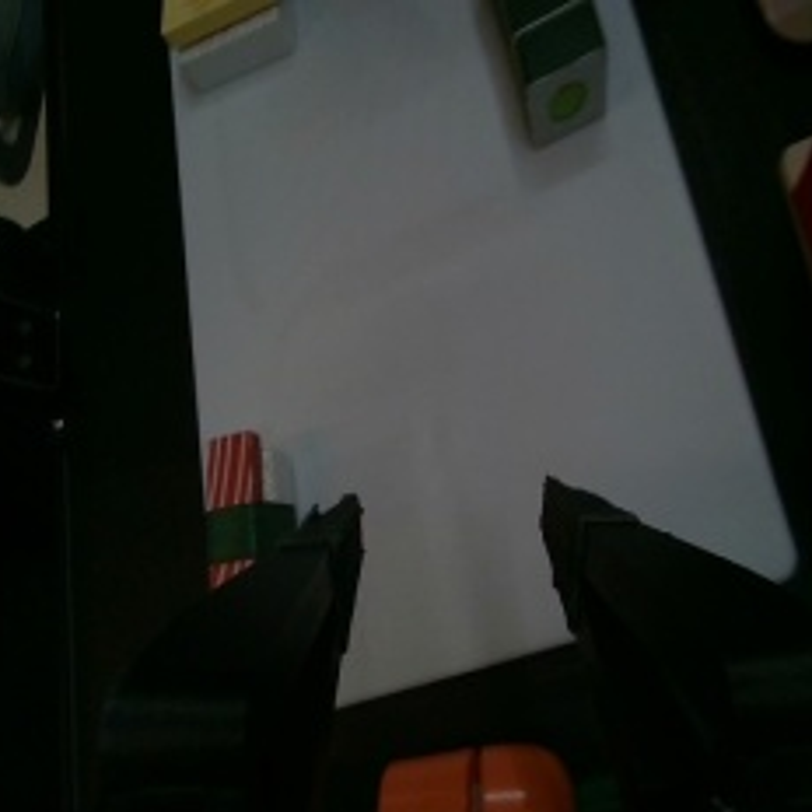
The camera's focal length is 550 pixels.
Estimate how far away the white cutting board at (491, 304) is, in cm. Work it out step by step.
Real size ≈ 26.5 cm
Endpoints: (202, 391), (701, 242)
Size in the image = √((701 − 202)² + (391 − 242)²) = 521 px
Depth = focal length × real size ÷ size in the image = 550 × 26.5 ÷ 521 = 28.0 cm
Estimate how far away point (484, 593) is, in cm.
25.3
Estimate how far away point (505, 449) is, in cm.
25.9
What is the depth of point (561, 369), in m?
0.258
